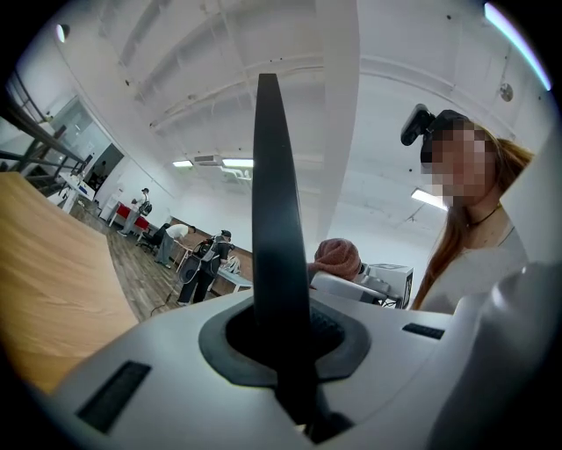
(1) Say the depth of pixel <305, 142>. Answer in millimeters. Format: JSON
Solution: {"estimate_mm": 2461}
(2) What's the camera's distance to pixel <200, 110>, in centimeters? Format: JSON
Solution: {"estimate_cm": 237.6}
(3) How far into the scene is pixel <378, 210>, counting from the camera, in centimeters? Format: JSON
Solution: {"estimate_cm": 295.6}
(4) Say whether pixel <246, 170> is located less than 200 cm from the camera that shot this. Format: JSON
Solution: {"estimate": false}
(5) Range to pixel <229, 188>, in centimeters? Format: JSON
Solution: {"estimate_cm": 463.7}
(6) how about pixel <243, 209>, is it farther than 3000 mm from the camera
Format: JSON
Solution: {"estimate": true}
